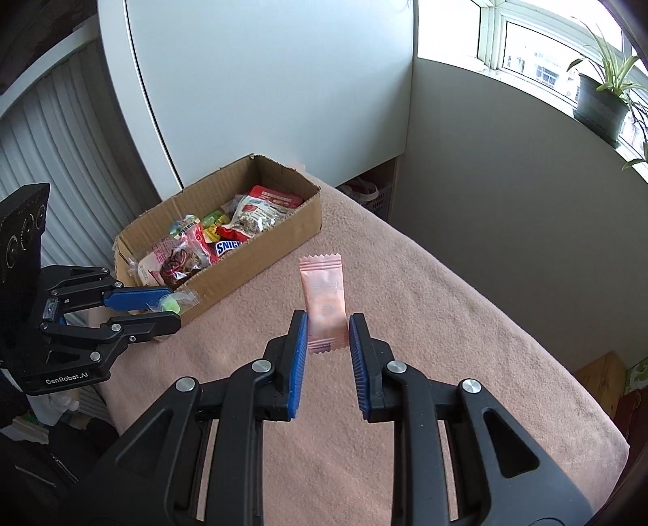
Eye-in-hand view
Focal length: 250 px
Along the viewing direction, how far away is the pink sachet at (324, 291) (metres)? 0.131
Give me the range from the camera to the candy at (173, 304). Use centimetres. 16.2
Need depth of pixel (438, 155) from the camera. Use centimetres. 62.0
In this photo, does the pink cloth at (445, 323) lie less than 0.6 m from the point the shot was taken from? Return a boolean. true
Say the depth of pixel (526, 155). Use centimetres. 40.6
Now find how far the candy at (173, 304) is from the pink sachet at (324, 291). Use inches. 4.7
